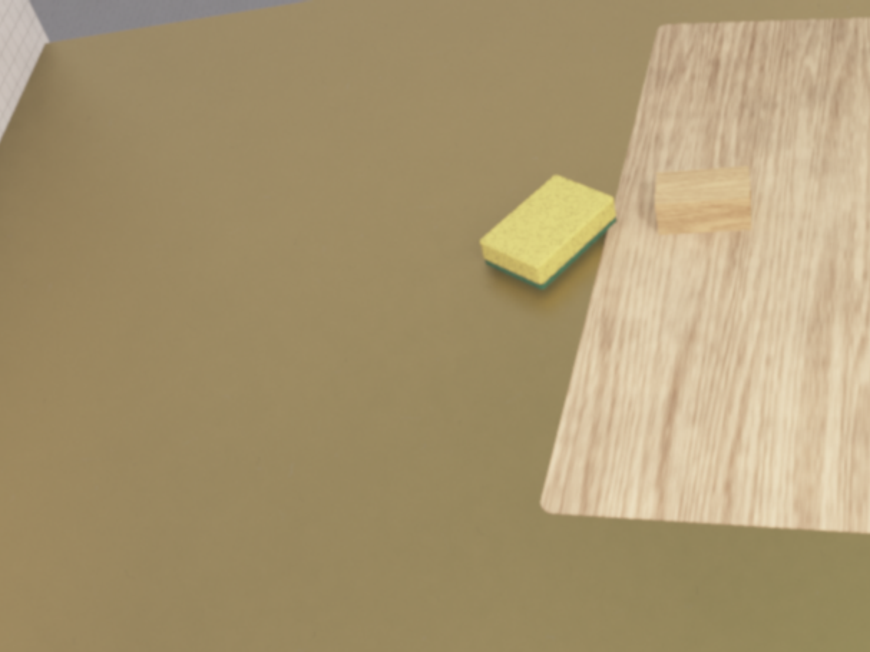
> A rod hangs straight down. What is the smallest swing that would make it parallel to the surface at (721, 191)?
90 deg
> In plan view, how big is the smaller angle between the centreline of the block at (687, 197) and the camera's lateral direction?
9 deg
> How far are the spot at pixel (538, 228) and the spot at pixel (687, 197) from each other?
13 centimeters
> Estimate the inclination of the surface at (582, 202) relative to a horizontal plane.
0 deg
